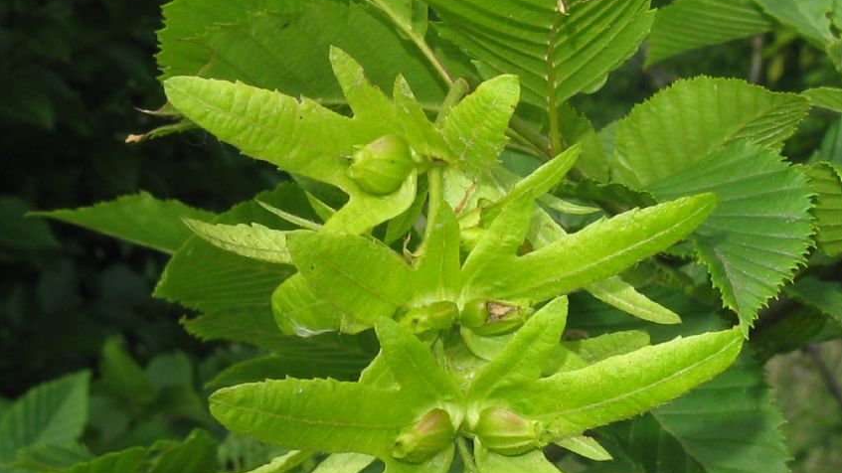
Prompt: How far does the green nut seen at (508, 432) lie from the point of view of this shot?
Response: 19.4 cm

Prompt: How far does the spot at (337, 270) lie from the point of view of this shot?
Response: 18.9 cm

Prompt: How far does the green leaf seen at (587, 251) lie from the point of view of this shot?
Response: 19.3 cm

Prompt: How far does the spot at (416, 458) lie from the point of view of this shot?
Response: 19.6 cm

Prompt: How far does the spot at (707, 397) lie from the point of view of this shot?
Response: 26.3 cm

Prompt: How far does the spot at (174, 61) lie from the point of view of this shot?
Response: 22.4 cm

